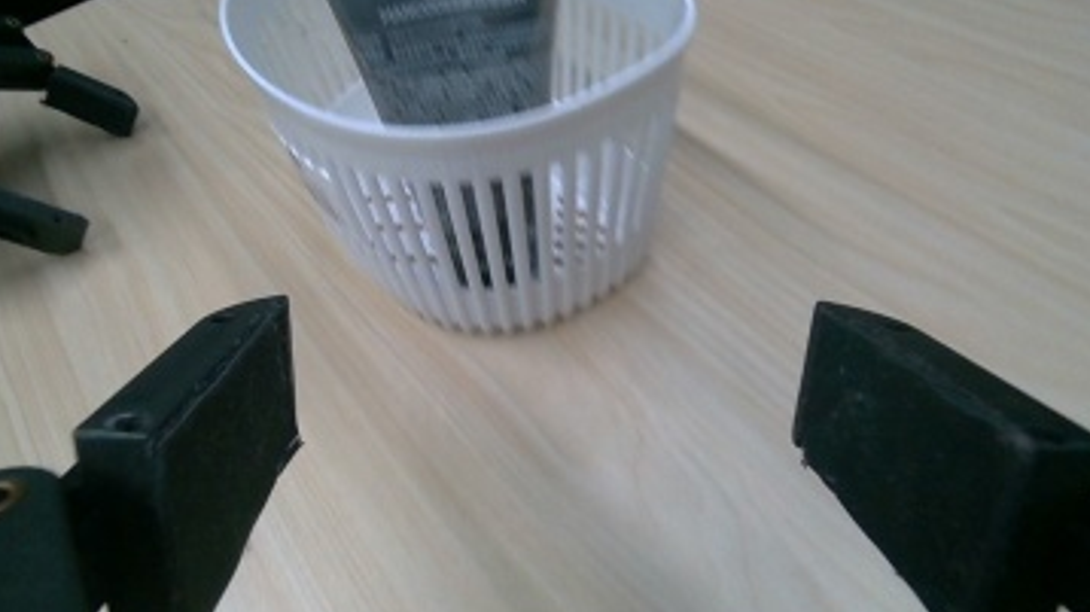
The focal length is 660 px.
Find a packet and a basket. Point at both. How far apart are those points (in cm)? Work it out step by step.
Packet: pixel (436, 19), depth ≈ 17.9 cm
Basket: pixel (491, 208), depth ≈ 18.7 cm
Offset across the image ≈ 5.2 cm
Depth offset = 18.7 - 17.9 = 0.8 cm
Straight-line distance = √(offset across the image² + depth offset²) = √(5.2² + 0.8²) = 5.3 cm
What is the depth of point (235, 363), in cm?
7.8
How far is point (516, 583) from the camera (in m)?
0.19
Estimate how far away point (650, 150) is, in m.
0.20
